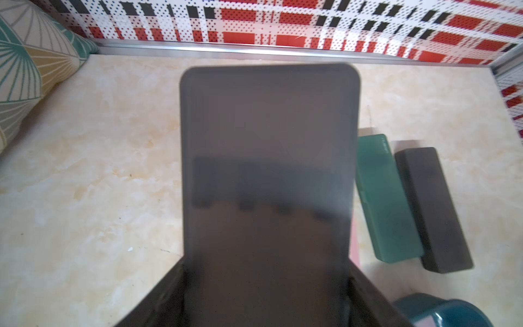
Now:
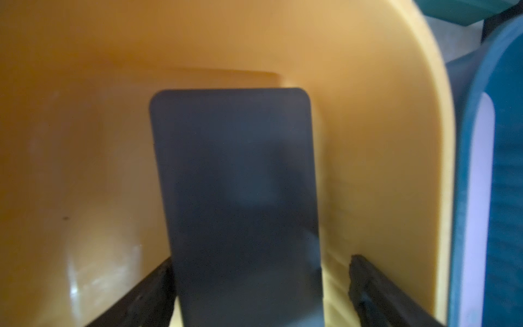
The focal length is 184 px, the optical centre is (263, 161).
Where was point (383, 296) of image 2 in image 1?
on the gripper
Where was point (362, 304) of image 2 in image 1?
on the gripper
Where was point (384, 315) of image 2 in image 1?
on the gripper
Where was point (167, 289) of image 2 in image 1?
on the gripper
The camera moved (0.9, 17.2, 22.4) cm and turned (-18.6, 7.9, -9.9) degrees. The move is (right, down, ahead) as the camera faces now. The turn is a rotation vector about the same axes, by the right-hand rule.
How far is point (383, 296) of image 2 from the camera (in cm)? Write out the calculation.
Same point in image 1: it moves with the camera, so can't triangulate
Estimated depth ≈ 6.9 cm
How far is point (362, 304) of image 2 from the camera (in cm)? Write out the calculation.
Same point in image 1: it moves with the camera, so can't triangulate
Estimated depth ≈ 8.5 cm
